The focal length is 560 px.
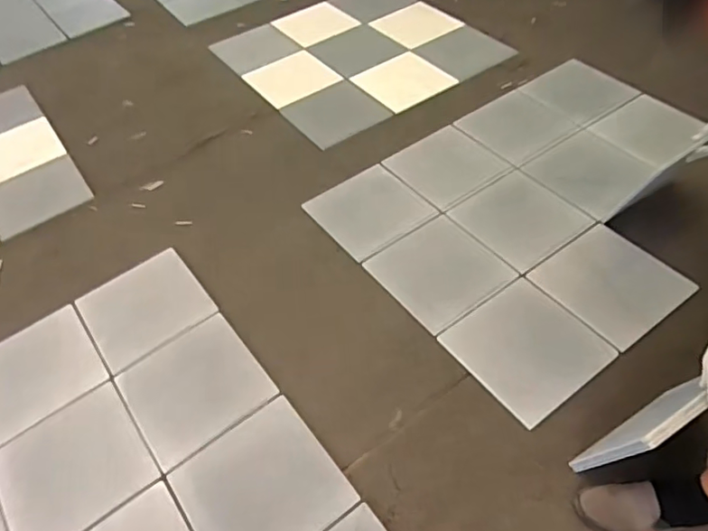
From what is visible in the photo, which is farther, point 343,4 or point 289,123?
point 343,4

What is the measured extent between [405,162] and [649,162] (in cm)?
73.5

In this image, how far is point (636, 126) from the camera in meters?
1.735

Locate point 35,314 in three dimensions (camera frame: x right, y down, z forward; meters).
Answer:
(-0.967, 0.150, 1.690)

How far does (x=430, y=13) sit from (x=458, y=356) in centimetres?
178.2

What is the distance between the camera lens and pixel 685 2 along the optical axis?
105.1 cm

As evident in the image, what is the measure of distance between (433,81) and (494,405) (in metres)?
1.373

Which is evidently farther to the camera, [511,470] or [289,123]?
[289,123]

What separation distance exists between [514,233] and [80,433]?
1285mm

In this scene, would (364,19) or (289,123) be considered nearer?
(289,123)

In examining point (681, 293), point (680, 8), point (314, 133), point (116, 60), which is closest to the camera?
point (680, 8)

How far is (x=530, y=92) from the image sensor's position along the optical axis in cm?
202.9

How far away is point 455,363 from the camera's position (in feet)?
4.452

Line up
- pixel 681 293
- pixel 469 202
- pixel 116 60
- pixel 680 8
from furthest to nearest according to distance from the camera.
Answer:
pixel 116 60 > pixel 469 202 > pixel 681 293 > pixel 680 8

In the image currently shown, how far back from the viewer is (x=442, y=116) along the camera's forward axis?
2064 millimetres

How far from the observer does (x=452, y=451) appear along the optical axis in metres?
1.215

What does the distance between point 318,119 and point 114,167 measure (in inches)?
29.45

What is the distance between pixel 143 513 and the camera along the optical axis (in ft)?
3.849

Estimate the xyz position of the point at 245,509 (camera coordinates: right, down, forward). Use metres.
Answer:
(-0.226, 0.507, 1.155)

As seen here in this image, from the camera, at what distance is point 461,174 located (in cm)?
179.2

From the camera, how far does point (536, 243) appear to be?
1.648 meters

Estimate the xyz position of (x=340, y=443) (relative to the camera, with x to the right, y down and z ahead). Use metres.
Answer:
(-0.030, 0.406, 1.267)

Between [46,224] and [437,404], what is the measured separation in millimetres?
1392
